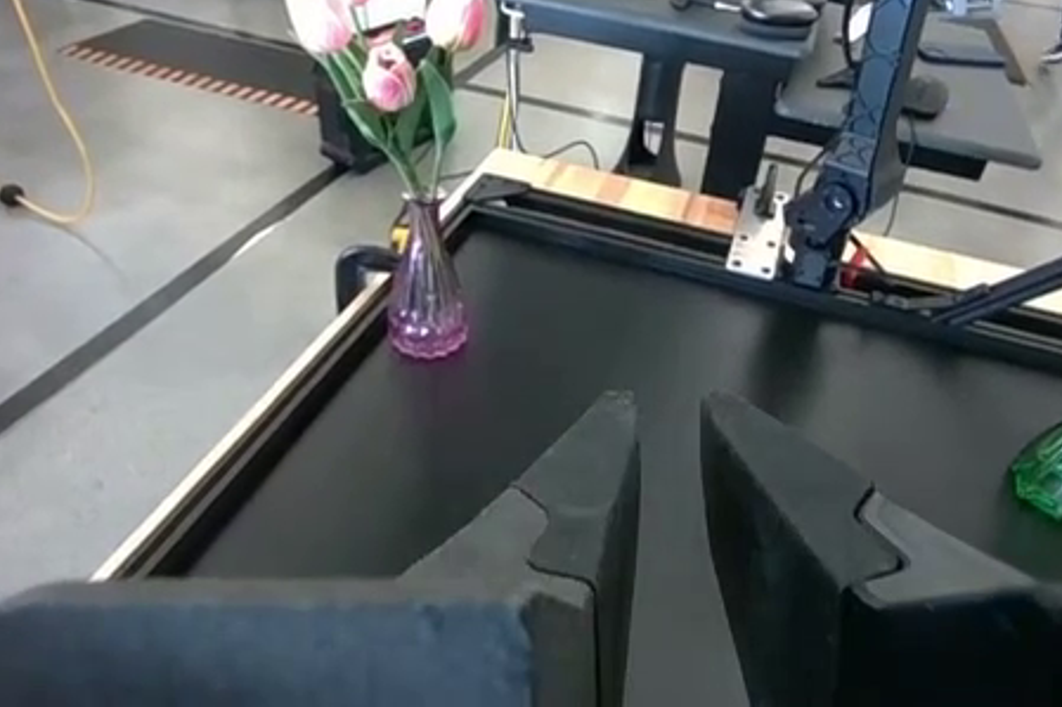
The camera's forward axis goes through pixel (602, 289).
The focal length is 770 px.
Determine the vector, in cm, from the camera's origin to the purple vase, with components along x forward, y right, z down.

(63.8, -14.8, 2.0)

